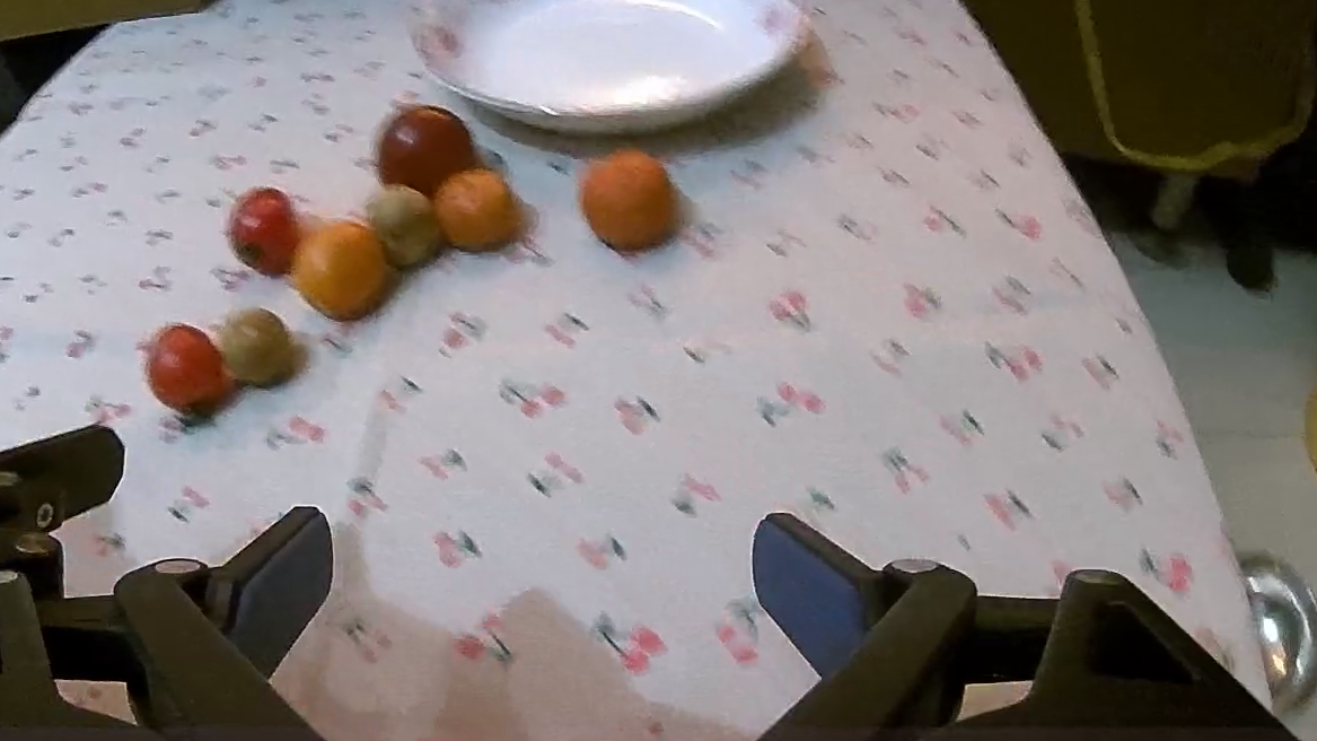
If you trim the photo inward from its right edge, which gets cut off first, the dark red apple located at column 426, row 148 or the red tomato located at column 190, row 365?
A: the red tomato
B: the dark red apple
B: the dark red apple
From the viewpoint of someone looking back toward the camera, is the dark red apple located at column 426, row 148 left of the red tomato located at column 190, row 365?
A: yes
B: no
A: yes
